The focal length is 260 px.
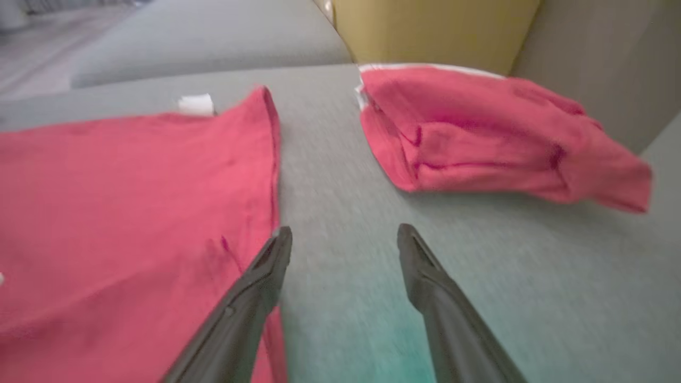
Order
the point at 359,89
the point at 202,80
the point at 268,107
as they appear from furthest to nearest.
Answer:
the point at 202,80
the point at 359,89
the point at 268,107

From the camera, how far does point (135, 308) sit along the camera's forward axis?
0.116m

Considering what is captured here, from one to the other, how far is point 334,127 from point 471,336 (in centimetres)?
19.2

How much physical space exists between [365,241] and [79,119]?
0.886 ft

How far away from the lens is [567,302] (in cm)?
13.4

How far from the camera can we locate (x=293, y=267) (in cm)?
13.6

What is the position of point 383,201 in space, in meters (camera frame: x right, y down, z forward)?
(0.028, -0.007, 0.168)

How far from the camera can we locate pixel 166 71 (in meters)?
0.460

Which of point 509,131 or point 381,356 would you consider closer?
point 381,356

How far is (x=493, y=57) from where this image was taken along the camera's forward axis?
498mm

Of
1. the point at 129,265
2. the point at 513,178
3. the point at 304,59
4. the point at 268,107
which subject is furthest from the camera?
the point at 304,59

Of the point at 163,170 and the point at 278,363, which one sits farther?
the point at 163,170

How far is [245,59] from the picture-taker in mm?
479

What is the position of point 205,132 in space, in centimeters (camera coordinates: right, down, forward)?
(-10.8, -6.3, 20.7)

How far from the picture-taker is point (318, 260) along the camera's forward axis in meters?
0.139

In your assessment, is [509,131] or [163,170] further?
[163,170]

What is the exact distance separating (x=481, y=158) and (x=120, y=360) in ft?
0.674

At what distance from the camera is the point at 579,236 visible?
0.527 ft

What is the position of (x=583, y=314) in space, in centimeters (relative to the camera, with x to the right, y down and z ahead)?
(12.7, 5.3, 13.1)

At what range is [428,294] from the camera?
7.8 cm

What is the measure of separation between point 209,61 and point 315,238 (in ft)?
1.594

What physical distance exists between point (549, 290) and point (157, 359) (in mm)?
191

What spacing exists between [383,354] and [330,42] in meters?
0.597
